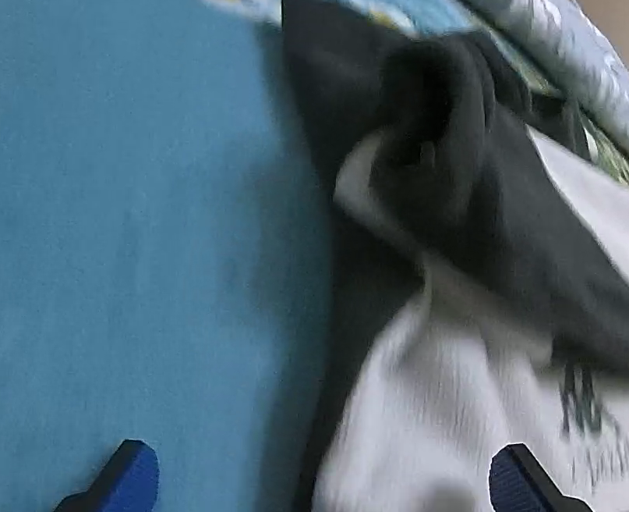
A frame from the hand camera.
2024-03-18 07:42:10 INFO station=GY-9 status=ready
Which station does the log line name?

Station GY-9

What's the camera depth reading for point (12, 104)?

5.1 inches

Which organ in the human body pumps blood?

The heart

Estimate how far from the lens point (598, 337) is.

7.5 inches

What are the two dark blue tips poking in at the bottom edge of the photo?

They are the tips of the gripper's fingers.

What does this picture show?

A crumpled black and white garment lies on a blue surface, with patterned fabric behind it and two dark blue gripper tips at the bottom edge.

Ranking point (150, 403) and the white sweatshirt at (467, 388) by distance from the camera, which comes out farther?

the white sweatshirt at (467, 388)

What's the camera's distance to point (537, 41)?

20.2 inches

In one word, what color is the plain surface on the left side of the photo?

Blue

